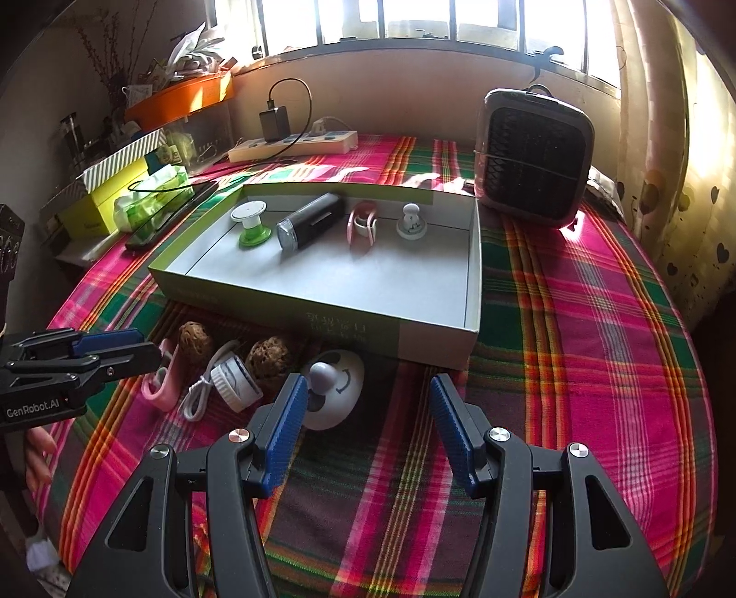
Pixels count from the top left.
sensor-to-spot at pixel x=198, y=313 distance - 18.9 cm
estimated depth of the spot at pixel x=297, y=315 - 15.1 cm
camera proximity the spot at pixel x=163, y=242 vs the spot at pixel x=171, y=289 - the spot at pixel x=171, y=289
the spot at pixel x=398, y=261 observed depth - 20.9 cm
closer one (the spot at pixel x=575, y=200, the spot at pixel x=296, y=461) - the spot at pixel x=296, y=461
spatial distance the spot at pixel x=296, y=461 to the spot at pixel x=297, y=315 - 7.7 cm
